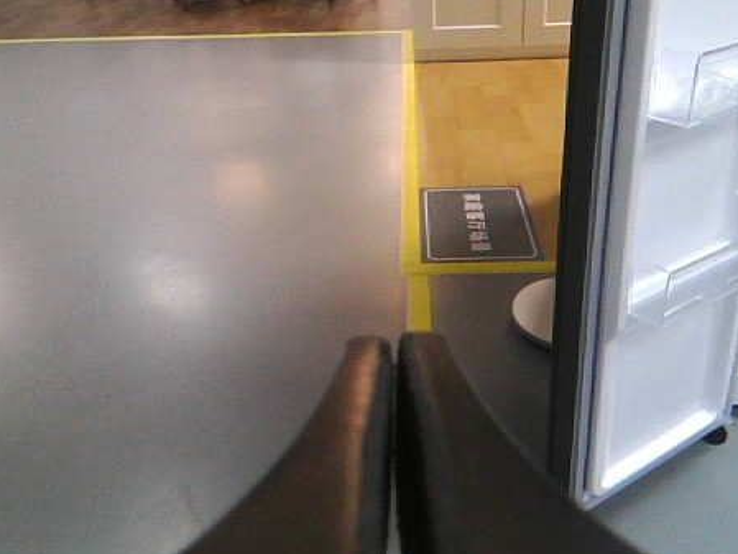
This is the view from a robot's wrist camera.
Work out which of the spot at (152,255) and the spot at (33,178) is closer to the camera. spot at (152,255)
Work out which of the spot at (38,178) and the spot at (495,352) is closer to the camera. spot at (495,352)
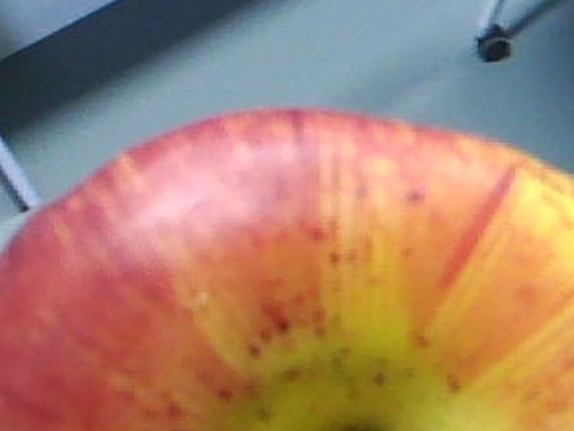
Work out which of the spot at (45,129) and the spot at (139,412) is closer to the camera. spot at (139,412)
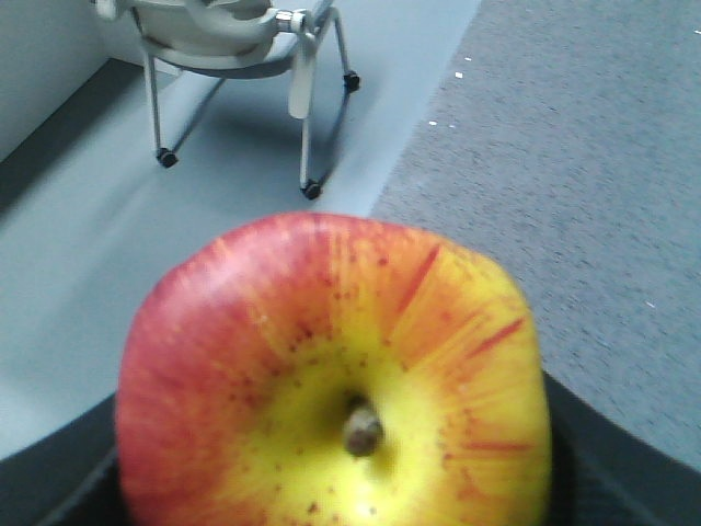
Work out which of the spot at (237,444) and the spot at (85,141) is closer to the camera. spot at (237,444)
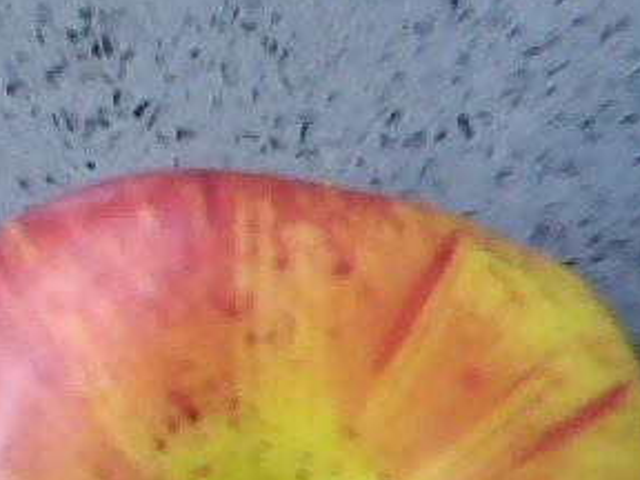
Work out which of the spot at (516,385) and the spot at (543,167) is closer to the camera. spot at (516,385)
